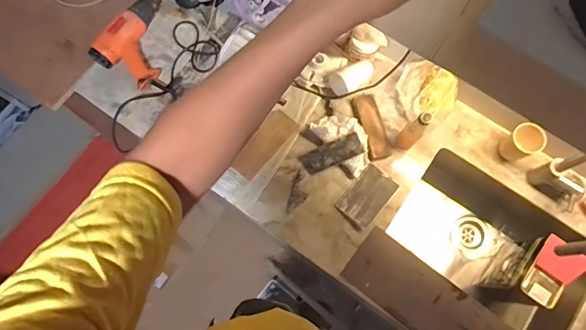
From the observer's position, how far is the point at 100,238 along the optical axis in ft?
0.96

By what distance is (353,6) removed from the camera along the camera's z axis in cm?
34.9

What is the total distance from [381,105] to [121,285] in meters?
0.97

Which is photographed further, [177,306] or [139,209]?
[177,306]

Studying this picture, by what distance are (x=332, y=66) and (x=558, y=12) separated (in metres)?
0.75

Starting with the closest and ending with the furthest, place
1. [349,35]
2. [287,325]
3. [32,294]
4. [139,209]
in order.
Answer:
[32,294]
[139,209]
[287,325]
[349,35]

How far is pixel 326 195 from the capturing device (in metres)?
1.10

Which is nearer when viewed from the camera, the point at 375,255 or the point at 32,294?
the point at 32,294

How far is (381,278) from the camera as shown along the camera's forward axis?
1037mm

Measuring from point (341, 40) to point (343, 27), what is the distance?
0.84 m

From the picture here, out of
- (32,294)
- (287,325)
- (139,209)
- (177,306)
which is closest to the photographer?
(32,294)

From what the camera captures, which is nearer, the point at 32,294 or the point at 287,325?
the point at 32,294

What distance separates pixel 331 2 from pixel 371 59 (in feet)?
2.83

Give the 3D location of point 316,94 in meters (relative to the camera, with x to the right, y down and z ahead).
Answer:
(0.066, -0.193, 1.157)

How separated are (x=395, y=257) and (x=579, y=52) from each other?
701mm

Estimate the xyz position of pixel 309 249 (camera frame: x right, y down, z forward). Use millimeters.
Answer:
(41, 212, 1053)

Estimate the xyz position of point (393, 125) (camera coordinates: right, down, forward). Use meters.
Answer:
(0.276, -0.108, 1.153)

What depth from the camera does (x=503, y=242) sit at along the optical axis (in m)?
1.28

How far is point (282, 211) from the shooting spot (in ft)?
3.55

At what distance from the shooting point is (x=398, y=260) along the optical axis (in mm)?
1043

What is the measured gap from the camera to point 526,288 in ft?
3.38

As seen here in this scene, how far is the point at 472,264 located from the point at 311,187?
60.3 cm

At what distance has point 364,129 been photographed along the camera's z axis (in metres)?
1.10
